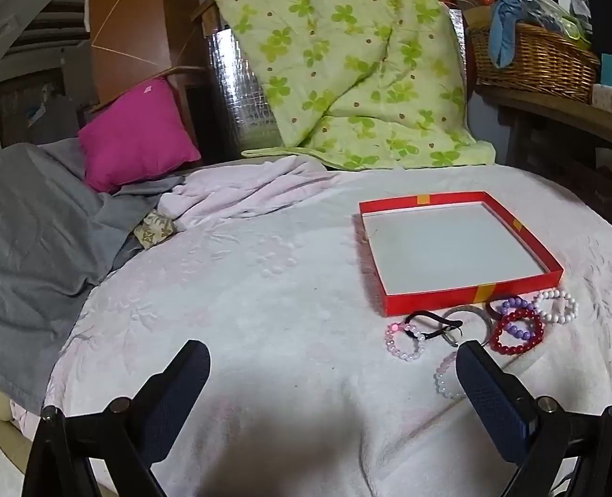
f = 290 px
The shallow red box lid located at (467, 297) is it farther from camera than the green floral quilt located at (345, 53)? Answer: No
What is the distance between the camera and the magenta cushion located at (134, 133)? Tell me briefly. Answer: Estimated at 72.9 centimetres.
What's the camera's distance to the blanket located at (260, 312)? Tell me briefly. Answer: The blanket located at (260, 312) sits about 37.3 centimetres away.
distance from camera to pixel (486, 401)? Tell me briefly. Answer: Pixel (486, 401) sits about 7.1 centimetres away.
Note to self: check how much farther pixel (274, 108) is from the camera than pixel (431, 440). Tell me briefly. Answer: It's 77.9 centimetres deeper.
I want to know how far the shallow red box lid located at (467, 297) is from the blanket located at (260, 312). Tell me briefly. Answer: About 26.2 centimetres.
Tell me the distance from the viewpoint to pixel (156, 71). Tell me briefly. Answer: Approximately 79.4 centimetres.
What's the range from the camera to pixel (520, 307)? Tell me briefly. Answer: The camera is 27.2 centimetres from pixel (520, 307).
